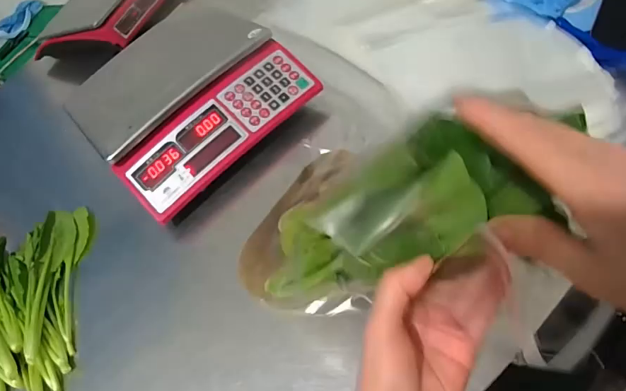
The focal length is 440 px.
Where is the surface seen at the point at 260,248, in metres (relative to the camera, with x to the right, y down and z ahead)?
(-0.063, 0.064, 0.518)

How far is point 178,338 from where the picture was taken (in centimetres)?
48.0

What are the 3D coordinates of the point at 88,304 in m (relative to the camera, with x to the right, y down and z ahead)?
(-0.311, 0.141, 0.530)

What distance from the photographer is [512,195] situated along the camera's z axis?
240 millimetres

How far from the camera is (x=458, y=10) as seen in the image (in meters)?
0.68

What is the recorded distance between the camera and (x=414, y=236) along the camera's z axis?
0.815 feet

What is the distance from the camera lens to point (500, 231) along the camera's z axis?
0.17 meters

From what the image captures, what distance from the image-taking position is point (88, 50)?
93.7 centimetres

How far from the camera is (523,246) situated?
17.1 cm

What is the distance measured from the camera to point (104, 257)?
57.6 centimetres

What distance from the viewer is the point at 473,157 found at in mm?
240
